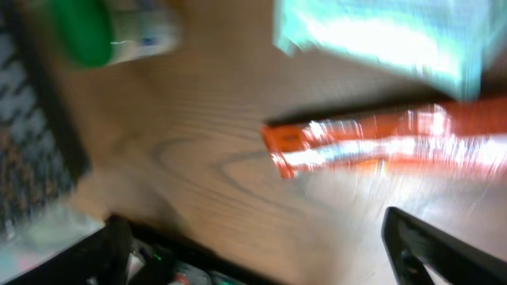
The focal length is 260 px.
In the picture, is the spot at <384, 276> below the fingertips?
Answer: Yes.
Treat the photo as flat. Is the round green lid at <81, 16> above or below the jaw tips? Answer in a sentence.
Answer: The round green lid at <81, 16> appears above the jaw tips in the photo.
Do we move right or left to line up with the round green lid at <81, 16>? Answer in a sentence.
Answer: Aligning the TCP with the round green lid at <81, 16> requires a shift to the left.
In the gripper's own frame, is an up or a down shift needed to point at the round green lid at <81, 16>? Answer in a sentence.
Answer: In the end effector's frame, the vertical direction toward the round green lid at <81, 16> is up.
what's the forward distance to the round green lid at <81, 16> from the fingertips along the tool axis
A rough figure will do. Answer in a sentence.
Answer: Measured along the approach axis, the fingertips are short of the round green lid at <81, 16> by 11 cm.
